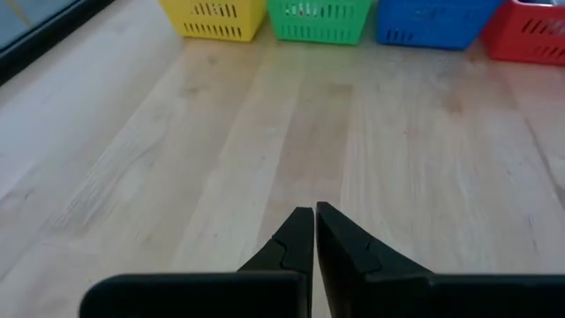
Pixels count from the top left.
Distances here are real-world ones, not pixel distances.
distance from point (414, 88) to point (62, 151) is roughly 308 millimeters
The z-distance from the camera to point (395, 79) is 271 millimeters.
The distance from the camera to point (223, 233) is 181 millimeters.
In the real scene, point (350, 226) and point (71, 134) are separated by 262 millimeters, point to point.
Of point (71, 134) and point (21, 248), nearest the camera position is point (21, 248).
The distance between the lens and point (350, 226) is 83 millimeters.
